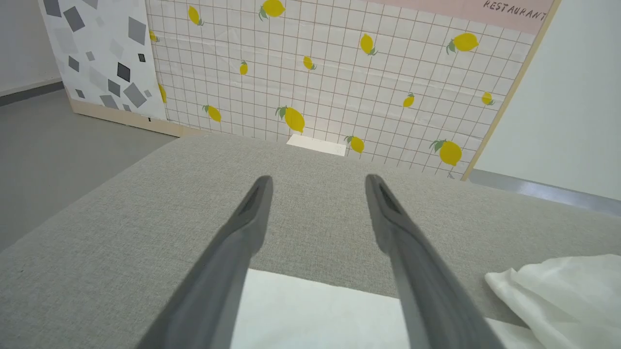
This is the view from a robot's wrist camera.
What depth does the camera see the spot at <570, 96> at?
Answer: ~85.0 cm
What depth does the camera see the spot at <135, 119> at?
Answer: ~109.7 cm
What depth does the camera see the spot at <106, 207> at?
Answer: ~26.5 cm
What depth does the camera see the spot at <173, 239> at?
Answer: ~23.2 cm
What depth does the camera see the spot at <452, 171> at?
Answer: ~90.3 cm
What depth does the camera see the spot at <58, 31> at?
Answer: ~93.1 cm
